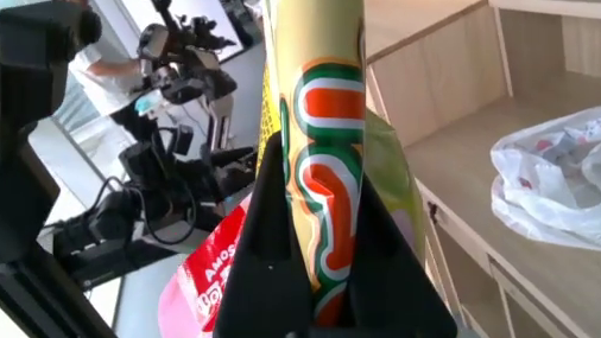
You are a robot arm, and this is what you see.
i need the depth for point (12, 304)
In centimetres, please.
~26.5 centimetres
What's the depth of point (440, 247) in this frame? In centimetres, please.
~108.5 centimetres
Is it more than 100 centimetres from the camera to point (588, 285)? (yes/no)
no
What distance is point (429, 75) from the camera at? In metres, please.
~0.903 metres
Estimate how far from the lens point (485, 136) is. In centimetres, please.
~88.8 centimetres
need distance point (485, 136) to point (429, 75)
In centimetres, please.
~18.2 centimetres
